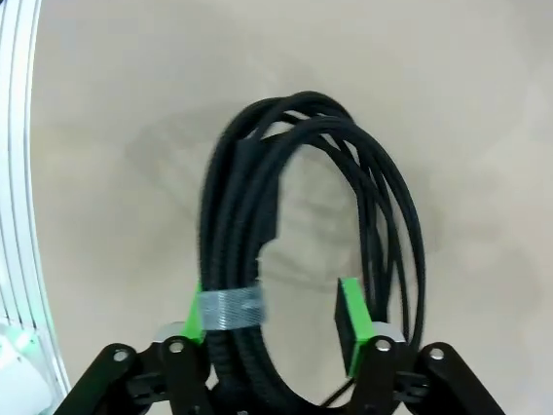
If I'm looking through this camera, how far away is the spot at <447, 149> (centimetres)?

18.9

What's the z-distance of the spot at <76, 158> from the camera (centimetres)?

19.7

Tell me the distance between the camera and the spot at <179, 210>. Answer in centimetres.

20.4

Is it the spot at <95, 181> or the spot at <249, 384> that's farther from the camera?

spot at <95, 181>

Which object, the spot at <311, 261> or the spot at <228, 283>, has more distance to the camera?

spot at <311, 261>

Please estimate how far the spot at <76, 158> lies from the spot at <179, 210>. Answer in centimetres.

7.7

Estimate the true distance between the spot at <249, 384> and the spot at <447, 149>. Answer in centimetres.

16.7

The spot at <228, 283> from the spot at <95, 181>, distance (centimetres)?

14.4

